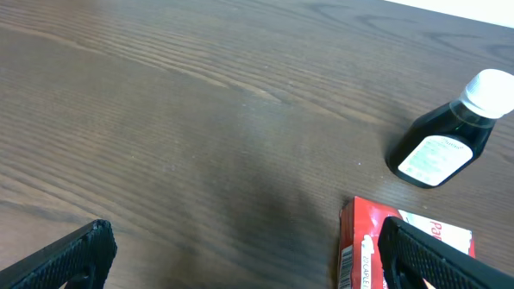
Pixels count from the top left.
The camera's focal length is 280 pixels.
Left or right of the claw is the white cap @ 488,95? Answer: right
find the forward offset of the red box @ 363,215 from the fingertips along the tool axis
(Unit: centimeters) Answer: 8.7
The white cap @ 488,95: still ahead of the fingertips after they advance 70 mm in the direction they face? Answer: Yes.
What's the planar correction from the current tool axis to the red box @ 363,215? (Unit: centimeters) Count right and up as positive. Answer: (9.2, -7.2)
